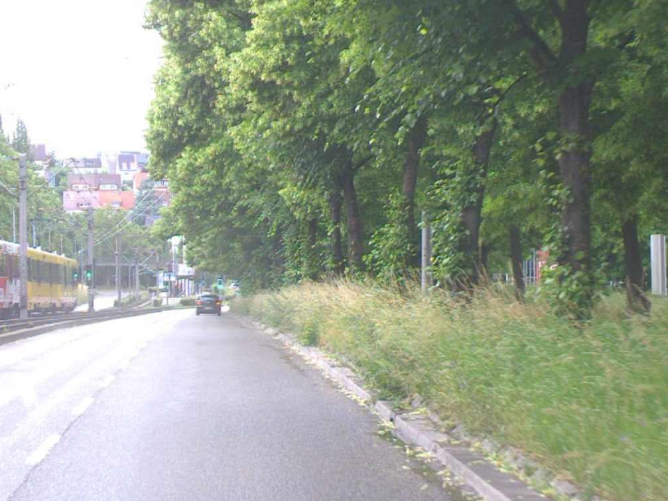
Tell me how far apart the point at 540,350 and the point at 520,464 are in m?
1.52

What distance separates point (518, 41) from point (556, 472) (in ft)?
24.0

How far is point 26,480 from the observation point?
16390mm

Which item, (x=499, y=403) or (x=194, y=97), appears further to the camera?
(x=194, y=97)

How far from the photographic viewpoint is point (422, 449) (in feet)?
64.2

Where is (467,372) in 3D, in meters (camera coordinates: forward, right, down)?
(19.93, 1.17, 1.06)

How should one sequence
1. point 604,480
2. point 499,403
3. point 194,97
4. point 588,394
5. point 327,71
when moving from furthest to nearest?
1. point 194,97
2. point 327,71
3. point 499,403
4. point 588,394
5. point 604,480

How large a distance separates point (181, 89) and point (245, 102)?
512 inches

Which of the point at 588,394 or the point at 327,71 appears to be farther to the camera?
the point at 327,71

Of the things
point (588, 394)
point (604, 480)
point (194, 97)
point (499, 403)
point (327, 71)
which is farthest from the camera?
point (194, 97)

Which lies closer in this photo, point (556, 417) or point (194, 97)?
point (556, 417)

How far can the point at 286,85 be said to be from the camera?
4184 cm

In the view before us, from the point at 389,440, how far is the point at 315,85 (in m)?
20.4

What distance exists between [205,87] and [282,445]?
106 ft

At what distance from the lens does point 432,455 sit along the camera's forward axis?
19109 mm

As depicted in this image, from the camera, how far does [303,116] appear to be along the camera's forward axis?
45.6m

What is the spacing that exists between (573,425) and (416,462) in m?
3.19

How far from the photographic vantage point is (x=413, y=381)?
23.6 meters

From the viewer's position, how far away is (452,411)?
66.1 ft

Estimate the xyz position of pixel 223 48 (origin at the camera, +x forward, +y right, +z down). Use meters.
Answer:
(50.10, -2.43, -4.43)

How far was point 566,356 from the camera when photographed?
663 inches

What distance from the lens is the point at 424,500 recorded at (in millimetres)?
15269

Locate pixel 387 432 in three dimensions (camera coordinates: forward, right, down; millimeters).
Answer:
(21308, 497, 1695)
